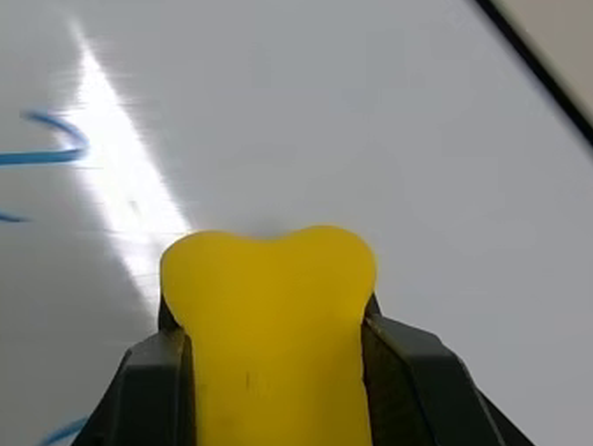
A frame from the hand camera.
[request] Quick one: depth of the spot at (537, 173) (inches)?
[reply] 5.8 inches
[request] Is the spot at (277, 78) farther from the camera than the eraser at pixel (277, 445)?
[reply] yes
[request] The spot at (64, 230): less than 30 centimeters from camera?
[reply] yes
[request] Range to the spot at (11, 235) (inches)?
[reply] 4.8 inches
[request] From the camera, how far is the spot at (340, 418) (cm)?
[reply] 8.9 centimeters
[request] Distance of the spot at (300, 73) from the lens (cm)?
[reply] 14.5 centimeters
